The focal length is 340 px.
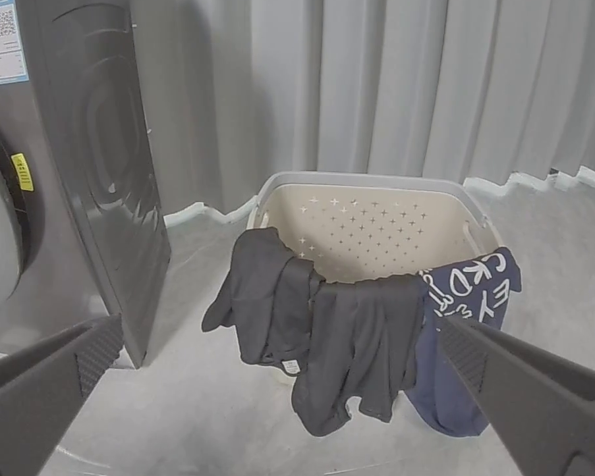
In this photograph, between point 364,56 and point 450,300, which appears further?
point 364,56

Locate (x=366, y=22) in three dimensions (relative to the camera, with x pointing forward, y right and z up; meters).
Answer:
(0.779, 0.192, 0.558)

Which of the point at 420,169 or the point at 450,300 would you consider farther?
the point at 420,169

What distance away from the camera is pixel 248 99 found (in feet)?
3.07

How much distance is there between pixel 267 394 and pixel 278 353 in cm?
21.8

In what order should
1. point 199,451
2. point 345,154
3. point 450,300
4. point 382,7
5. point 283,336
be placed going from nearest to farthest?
point 450,300 < point 283,336 < point 199,451 < point 382,7 < point 345,154

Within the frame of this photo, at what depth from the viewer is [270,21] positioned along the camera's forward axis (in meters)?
0.80

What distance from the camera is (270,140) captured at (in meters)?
1.03

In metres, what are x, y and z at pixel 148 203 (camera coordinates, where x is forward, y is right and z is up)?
(0.746, -0.340, 0.068)

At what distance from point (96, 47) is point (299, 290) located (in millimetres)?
485

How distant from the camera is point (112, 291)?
1.804 feet

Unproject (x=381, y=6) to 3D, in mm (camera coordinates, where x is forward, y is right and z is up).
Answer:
(799, 248, 630)

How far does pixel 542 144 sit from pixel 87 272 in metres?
1.52

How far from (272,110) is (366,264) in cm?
52.3

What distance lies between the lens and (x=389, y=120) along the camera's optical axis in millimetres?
1033

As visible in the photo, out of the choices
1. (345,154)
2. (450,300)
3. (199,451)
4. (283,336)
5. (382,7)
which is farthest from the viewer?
(345,154)

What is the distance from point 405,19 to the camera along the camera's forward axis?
0.83 metres

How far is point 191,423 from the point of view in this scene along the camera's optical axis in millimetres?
614

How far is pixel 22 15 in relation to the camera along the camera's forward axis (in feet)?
0.82

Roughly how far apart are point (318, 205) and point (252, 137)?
1.484 ft

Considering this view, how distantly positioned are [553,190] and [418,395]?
1.19m

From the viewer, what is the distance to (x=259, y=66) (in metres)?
0.89

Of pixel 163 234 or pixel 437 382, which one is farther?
pixel 163 234
